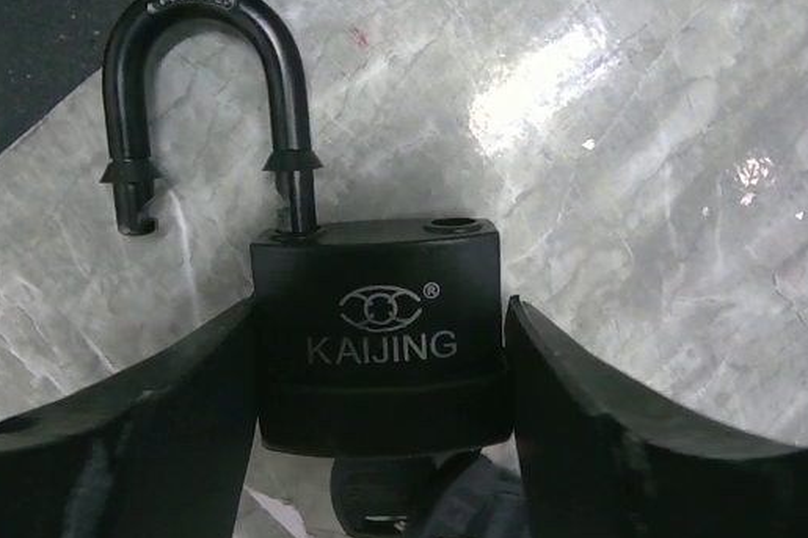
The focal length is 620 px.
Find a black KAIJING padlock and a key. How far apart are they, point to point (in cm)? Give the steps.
Black KAIJING padlock: at (378, 314), depth: about 12.6 cm
Key: at (374, 491), depth: about 14.4 cm
Gap in the image plane: about 4.4 cm
Depth gap = 14.4 - 12.6 = 1.8 cm
Total distance = sqrt(gap in the image plane^2 + depth gap^2) = sqrt(4.4^2 + 1.8^2) = 4.8 cm
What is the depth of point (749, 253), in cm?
15.8
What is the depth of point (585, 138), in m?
0.146
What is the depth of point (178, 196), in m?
0.143
